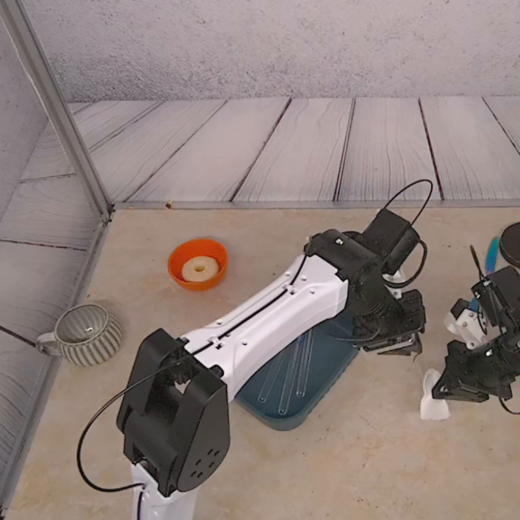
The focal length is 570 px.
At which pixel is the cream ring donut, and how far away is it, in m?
(195, 268), 1.077 m
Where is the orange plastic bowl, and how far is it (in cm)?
(197, 264), 108.6 cm
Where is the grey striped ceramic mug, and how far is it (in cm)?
(74, 337), 100.8 cm
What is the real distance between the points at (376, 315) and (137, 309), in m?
0.564
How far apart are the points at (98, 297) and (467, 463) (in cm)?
72.8
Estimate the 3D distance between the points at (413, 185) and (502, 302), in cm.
18.6
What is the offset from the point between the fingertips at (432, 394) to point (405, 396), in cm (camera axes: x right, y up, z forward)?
-2.9, -3.0, 10.5
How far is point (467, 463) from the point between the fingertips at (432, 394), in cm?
13.2
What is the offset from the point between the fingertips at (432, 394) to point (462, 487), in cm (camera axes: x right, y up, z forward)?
4.6, -14.1, 1.0
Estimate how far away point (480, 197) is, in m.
1.266
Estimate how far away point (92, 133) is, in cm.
113.4
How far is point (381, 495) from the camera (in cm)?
85.0
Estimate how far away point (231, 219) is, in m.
1.224
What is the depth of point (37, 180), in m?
1.029
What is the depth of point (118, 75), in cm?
104.5
